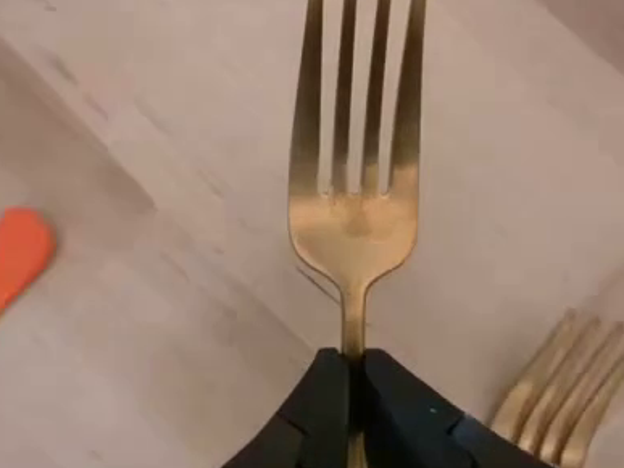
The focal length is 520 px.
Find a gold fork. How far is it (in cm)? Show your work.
Pixel: (557, 404)
Edge pixels: (529, 362), (609, 402)
Size in the image = sqrt((609 - 529)^2 + (402 - 362)^2) = 89 px
Actual size: about 2.4 cm
Distance from the camera = focal length * actual size / size in the image = 520 * 2.4 / 89 = 14.0 cm
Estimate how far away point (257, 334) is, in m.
0.141
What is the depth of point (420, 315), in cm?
13.9
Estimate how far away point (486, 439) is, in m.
0.068
